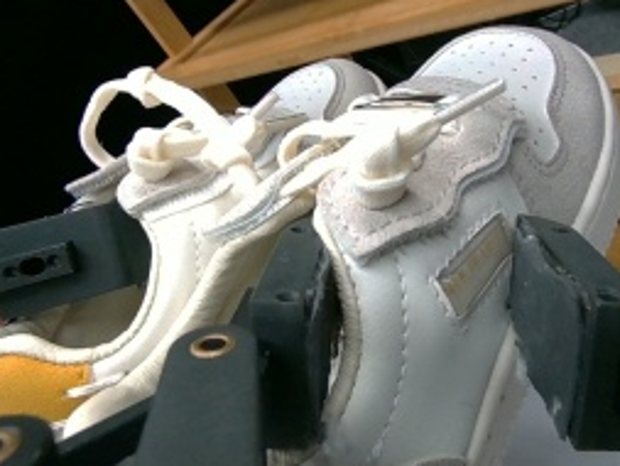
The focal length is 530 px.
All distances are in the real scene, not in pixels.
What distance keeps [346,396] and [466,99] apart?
0.211 feet

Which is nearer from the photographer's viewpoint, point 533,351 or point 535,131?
point 533,351

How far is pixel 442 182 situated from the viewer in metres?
0.096

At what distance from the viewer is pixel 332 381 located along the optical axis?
9.0 centimetres

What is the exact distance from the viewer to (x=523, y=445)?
0.250 meters

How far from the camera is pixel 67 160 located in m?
1.178

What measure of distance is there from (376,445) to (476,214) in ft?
0.145

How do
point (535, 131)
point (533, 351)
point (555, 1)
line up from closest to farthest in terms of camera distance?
1. point (533, 351)
2. point (535, 131)
3. point (555, 1)

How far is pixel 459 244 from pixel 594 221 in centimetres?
4.8

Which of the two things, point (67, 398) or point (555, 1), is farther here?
point (555, 1)

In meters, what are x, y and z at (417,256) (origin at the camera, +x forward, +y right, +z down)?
(0.090, 0.019, 0.004)

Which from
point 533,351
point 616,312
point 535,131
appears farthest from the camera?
point 535,131

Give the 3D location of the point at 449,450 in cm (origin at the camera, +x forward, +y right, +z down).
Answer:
(8.8, 2.4, 3.7)

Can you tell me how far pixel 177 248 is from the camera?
12.7 cm

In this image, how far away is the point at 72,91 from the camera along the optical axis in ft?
3.777

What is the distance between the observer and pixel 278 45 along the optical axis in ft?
0.911

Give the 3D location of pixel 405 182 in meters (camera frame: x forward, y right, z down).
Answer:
(0.092, 0.017, -0.009)

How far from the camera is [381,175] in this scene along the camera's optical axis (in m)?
0.091

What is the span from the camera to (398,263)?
3.50 inches

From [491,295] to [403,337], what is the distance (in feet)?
0.067

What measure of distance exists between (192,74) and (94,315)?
20.2 centimetres

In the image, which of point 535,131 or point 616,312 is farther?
point 535,131
